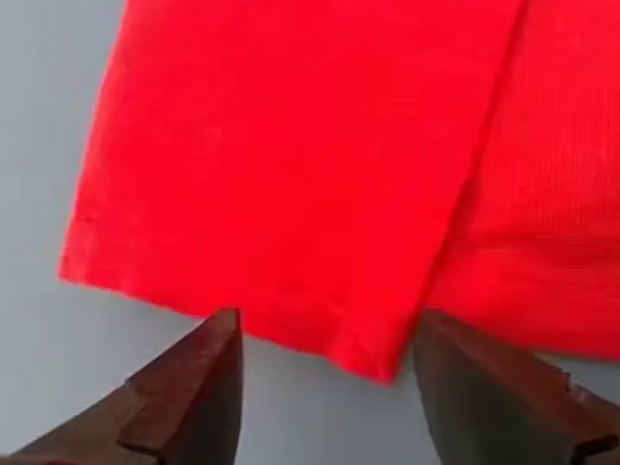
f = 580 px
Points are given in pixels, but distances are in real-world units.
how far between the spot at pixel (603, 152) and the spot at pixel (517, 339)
The estimated distance from the spot at pixel (517, 339) to the spot at pixel (603, 152) is 3.9 cm.
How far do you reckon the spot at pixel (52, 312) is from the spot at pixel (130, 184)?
From the spot at pixel (52, 312) to the spot at pixel (130, 184) it is 5.3 cm.
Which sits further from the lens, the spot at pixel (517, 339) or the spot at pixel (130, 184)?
Of the spot at pixel (130, 184) and the spot at pixel (517, 339), the one farther from the camera is the spot at pixel (130, 184).
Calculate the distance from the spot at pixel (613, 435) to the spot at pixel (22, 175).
The distance from the spot at pixel (613, 435) to the spot at pixel (22, 175) is 18.0 cm.
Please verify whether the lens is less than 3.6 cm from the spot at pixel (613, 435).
no
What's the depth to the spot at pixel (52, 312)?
From where the picture was taken, the spot at pixel (52, 312) is about 16.9 cm away.
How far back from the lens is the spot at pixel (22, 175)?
The distance from the camera to the spot at pixel (22, 175) is 18.4 cm.
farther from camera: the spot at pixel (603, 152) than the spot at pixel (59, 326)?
no
